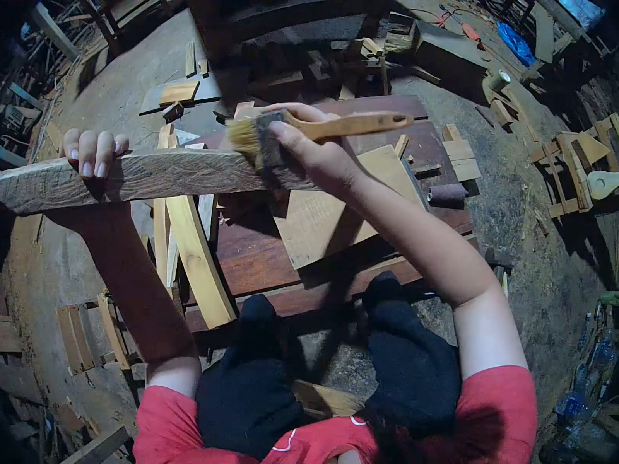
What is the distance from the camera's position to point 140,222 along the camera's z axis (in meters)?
0.670

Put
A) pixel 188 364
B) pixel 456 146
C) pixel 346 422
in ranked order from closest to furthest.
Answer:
1. pixel 346 422
2. pixel 188 364
3. pixel 456 146

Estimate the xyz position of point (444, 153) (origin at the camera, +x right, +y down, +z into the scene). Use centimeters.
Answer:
(37.8, -22.7, 56.8)

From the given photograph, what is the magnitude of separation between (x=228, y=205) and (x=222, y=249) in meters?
0.107

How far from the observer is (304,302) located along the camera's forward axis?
1.667 feet

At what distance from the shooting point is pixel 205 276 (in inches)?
17.95

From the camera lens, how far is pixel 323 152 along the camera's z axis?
0.206m

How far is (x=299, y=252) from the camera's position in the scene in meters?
0.470

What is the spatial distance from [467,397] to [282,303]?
41.9cm

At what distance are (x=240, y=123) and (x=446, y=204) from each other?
1.711ft

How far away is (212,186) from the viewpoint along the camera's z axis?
208mm

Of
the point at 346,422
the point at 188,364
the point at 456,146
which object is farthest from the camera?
the point at 456,146

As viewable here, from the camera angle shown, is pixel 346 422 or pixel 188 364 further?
pixel 188 364

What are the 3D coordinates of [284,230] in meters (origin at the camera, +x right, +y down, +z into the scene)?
(-0.050, -0.004, 0.479)

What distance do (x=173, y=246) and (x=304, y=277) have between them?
1.048ft

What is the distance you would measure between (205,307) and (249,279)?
12.4cm

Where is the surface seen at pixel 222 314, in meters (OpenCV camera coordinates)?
(-0.181, 0.169, 0.445)

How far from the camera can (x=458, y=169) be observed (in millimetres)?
568

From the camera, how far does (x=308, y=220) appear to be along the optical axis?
47.9 cm

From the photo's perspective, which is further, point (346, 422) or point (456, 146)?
point (456, 146)

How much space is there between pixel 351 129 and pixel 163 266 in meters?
0.523

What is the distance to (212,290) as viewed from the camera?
0.450 metres
